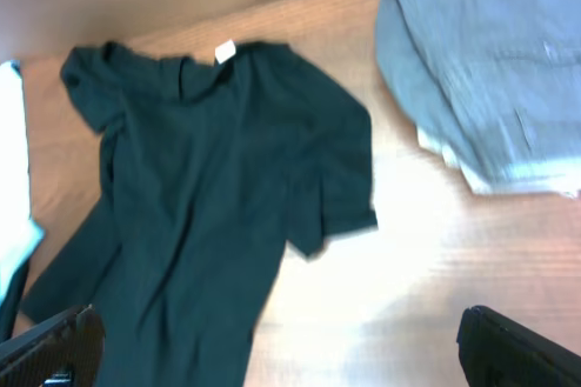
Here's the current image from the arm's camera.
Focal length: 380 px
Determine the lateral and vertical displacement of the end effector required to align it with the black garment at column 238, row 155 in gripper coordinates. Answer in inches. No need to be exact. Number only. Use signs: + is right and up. [-2, -4]
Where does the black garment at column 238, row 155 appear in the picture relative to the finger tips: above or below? above
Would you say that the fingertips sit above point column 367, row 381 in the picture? yes
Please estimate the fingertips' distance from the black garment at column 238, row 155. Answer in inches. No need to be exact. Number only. 17
